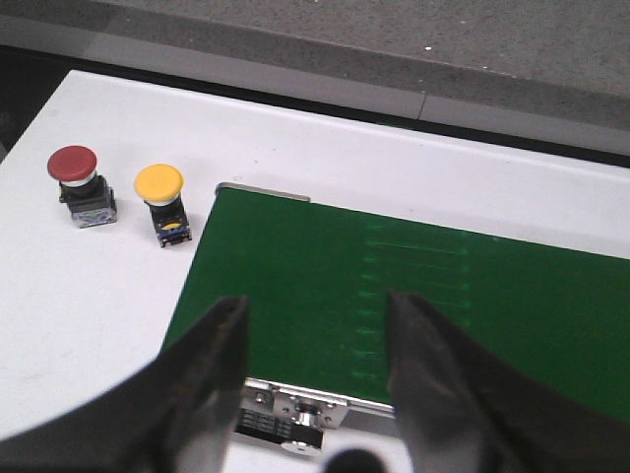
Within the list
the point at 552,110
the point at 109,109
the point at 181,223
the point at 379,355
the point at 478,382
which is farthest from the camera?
the point at 109,109

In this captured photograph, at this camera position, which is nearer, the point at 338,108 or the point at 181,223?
the point at 181,223

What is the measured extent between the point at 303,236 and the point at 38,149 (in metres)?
0.31

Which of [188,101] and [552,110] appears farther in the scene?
[188,101]

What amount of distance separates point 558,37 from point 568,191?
163 mm

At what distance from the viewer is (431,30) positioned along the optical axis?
0.51 m

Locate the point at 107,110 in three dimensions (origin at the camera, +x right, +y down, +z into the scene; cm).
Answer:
(-23.1, -11.5, 54.1)

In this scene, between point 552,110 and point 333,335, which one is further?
point 552,110

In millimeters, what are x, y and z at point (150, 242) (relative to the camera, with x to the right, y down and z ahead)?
(-153, 26, 447)

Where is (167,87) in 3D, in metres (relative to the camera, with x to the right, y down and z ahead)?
(-0.174, -0.150, 0.571)

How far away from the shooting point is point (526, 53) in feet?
1.62

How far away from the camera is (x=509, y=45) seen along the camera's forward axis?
0.50 meters

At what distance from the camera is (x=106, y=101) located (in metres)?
0.55

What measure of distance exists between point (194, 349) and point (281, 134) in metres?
0.46

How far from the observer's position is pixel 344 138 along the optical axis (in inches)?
21.29

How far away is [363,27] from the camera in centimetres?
50.3

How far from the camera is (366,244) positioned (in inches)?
14.96

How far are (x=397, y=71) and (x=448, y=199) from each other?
0.14 m

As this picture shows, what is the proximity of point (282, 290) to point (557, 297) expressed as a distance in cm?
20.6

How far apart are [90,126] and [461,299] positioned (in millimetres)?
419

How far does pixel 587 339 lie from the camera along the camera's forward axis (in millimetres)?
347

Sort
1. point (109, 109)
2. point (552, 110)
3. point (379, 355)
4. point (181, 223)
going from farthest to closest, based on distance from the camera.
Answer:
point (109, 109) → point (552, 110) → point (181, 223) → point (379, 355)

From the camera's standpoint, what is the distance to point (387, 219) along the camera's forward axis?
0.40 m
